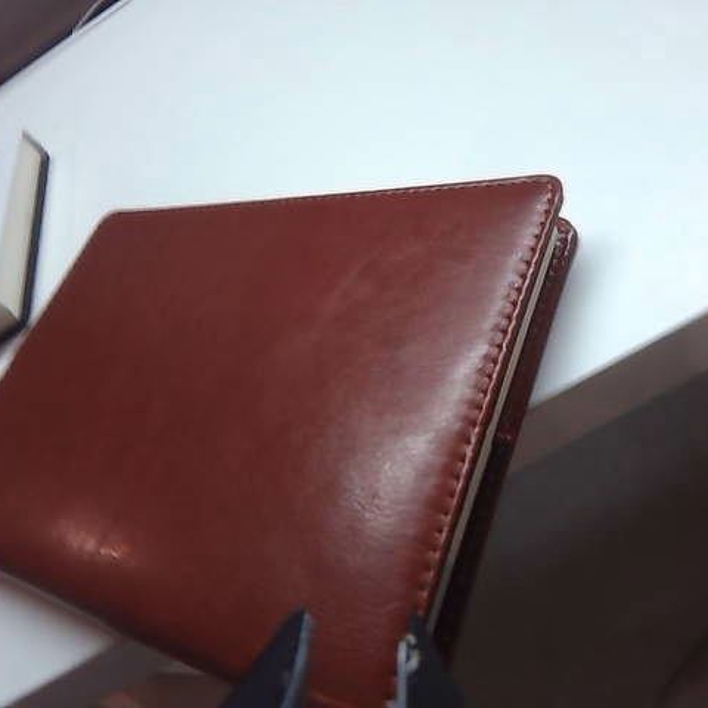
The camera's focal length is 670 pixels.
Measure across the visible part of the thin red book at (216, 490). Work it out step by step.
Actual size ≈ 15.0 cm
Edge pixels: (168, 653), (305, 198)
Size in pixels = √((305 - 168)² + (653 - 198)²) = 475 px
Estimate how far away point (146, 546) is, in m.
0.184
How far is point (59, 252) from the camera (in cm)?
36.1
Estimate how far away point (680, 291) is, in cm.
17.9
